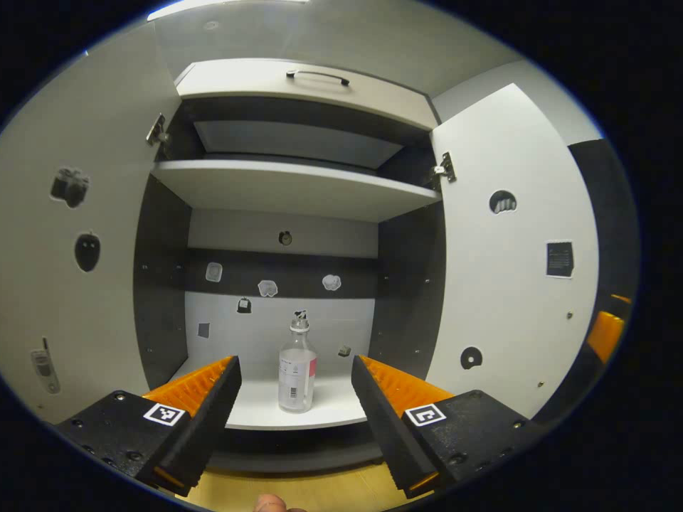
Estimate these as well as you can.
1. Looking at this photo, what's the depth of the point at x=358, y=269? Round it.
57 cm
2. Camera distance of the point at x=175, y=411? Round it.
5 cm
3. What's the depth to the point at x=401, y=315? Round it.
46 cm
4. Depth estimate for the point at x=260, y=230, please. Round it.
50 cm
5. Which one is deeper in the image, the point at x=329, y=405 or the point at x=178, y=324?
the point at x=178, y=324
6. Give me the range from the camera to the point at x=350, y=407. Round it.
33 cm
